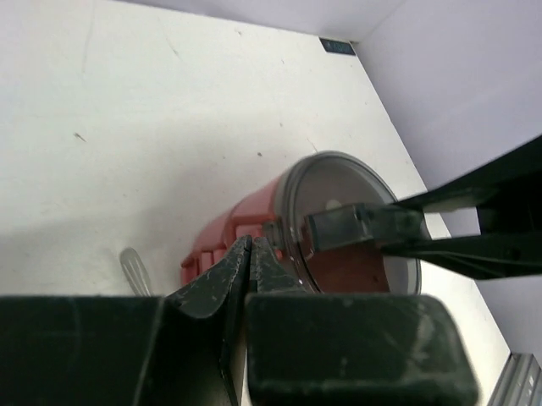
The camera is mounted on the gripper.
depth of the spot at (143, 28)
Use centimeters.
39.0 centimeters.
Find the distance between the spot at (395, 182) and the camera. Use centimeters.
60.7 centimeters.
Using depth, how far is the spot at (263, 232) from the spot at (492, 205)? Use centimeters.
16.4 centimeters.
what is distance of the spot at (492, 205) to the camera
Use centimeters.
23.3 centimeters.
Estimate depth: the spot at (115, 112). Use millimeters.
332 millimeters.
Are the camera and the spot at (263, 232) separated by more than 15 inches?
No.
